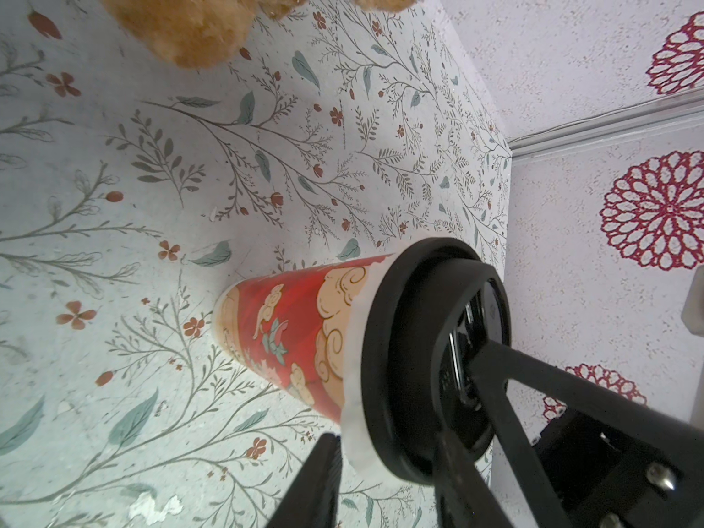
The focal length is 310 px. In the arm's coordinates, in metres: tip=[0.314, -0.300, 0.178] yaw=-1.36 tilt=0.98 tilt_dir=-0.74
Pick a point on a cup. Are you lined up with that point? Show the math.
Cup: pixel (285, 333)
Spot straight below the gripper: (192, 358)
Gap right in the picture ≈ 0.006 m
Gap up in the picture ≈ 0.025 m
Picture right, in the arm's axes = (cos(yaw), sin(yaw)) = (cos(-1.36), sin(-1.36)) = (0.209, -0.978)
Picture up, in the arm's axes = (-sin(yaw), cos(yaw)) = (0.978, 0.209)
Move = gap right × picture right + gap up × picture up = 0.006 × (0.209, -0.978) + 0.025 × (0.978, 0.209) = (0.026, -0.001) m
New position = tip + move = (0.314, -0.300) + (0.026, -0.001) = (0.340, -0.301) m
Length of the move = √(0.026² + (-0.001)²) = 0.026 m
Lined up (within 0.02 m)? 0.026 ≥ 0.02, so no
